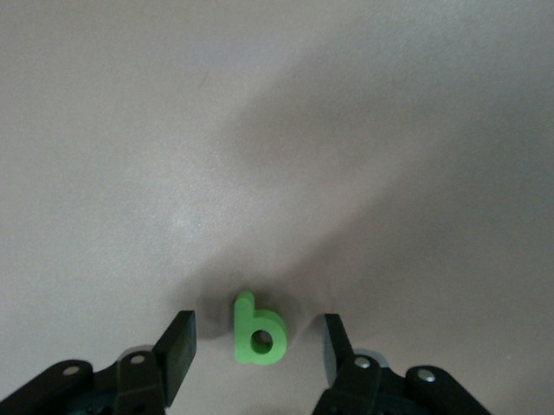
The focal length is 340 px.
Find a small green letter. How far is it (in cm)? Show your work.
Pixel: (251, 320)
Opposite edges: (235, 328), (286, 328)
Span in the image = 286 - 235 = 51 px
Real span: about 2.3 cm
Distance from the camera = focal length * real span / span in the image = 340 * 2.3 / 51 = 15.3 cm
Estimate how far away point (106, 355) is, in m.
0.168
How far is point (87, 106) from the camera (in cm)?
14.8
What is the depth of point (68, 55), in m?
0.145
